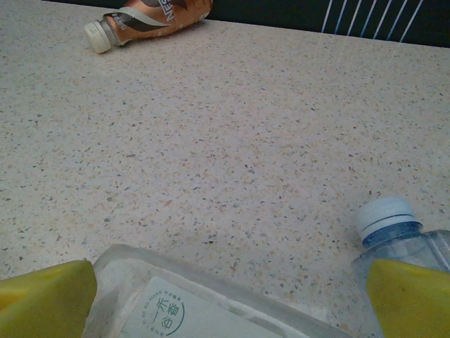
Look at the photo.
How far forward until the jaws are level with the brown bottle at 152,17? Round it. 31 centimeters
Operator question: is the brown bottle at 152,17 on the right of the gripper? nope
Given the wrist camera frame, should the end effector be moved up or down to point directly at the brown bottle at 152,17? up
